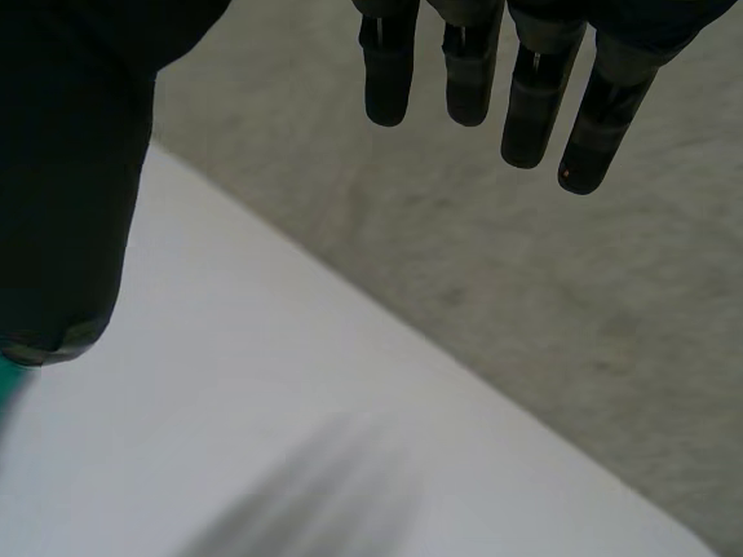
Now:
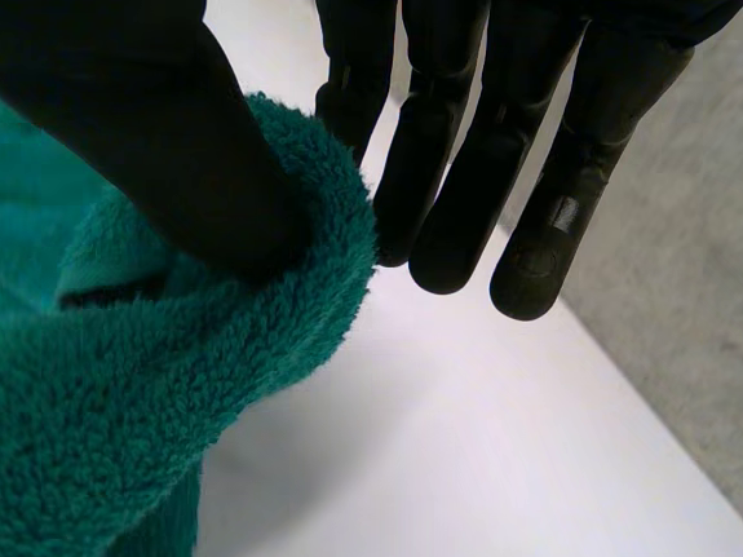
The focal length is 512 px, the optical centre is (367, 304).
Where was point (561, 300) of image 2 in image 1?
[459, 363]
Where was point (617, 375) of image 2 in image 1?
[524, 416]
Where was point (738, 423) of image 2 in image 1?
[633, 429]
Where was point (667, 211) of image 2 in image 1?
[518, 267]
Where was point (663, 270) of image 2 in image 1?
[532, 316]
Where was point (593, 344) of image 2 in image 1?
[497, 394]
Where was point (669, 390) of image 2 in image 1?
[571, 417]
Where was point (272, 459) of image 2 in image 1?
out of view
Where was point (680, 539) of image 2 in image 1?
[614, 551]
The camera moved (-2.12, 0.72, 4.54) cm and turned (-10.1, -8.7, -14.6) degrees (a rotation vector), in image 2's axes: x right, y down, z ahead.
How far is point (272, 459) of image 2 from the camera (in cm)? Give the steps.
Same point in image 1: out of view, so can't triangulate
Depth ≈ 24.3 cm
